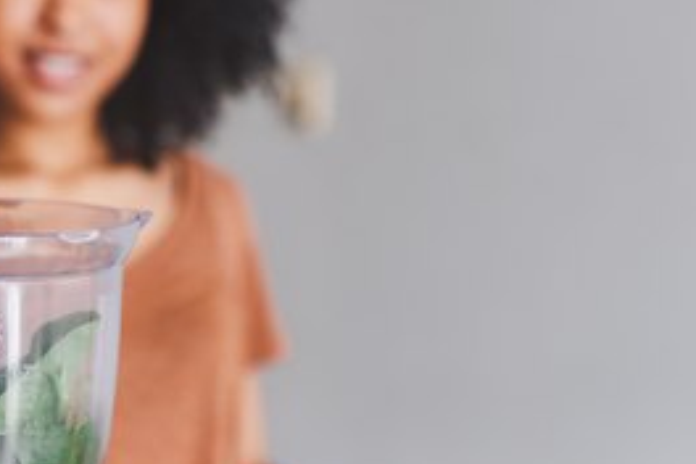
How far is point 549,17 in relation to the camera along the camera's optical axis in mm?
2583

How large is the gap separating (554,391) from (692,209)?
1.48 feet

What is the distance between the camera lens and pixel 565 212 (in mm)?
2594

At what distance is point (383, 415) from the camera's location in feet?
9.75

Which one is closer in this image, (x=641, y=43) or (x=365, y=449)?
(x=641, y=43)

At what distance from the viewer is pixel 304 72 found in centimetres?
294

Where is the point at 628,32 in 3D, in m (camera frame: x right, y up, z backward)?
(0.47, 0.34, -2.46)

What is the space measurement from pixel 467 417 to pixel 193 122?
144 cm

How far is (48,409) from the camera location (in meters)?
0.62

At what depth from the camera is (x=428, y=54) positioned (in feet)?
9.16

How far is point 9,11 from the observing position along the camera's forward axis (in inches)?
47.3

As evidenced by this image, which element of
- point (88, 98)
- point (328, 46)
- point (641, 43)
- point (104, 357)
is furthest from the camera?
point (328, 46)

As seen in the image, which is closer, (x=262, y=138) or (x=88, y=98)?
(x=88, y=98)

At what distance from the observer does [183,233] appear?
1.48m

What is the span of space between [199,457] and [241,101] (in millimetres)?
409

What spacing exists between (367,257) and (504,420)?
469 mm

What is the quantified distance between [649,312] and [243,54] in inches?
47.2

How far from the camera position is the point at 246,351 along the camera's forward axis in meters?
1.57

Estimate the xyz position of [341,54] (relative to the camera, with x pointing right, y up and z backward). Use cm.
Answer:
(-2, 37, -296)

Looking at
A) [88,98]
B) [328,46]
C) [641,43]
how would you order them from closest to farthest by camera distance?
[88,98] < [641,43] < [328,46]

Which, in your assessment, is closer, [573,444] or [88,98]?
[88,98]

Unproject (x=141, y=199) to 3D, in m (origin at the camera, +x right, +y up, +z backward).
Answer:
(-0.22, 0.04, -1.49)

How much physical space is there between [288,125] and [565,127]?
719 mm
